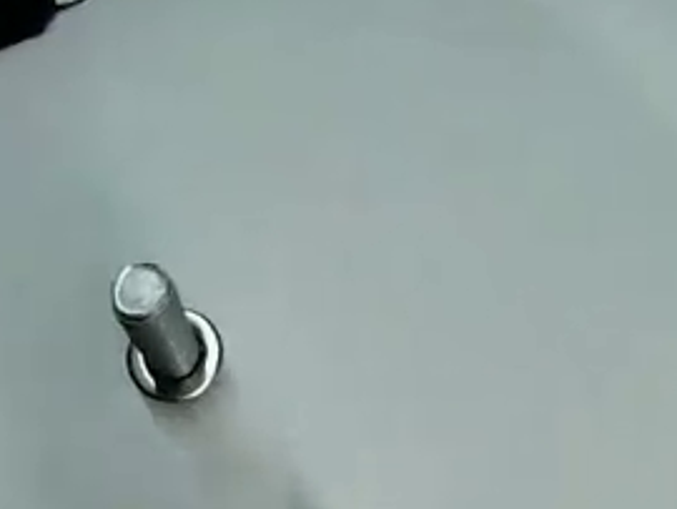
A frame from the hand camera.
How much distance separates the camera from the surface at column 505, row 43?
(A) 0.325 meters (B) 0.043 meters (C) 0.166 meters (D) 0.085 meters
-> A
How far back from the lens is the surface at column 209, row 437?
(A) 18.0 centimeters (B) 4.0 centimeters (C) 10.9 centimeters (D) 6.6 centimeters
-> A
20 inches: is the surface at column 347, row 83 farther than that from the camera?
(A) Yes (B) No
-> B
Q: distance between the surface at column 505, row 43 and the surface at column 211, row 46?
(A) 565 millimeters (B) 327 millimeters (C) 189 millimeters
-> C
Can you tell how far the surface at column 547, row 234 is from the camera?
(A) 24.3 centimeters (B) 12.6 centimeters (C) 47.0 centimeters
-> A
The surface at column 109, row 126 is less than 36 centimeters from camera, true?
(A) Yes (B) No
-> A
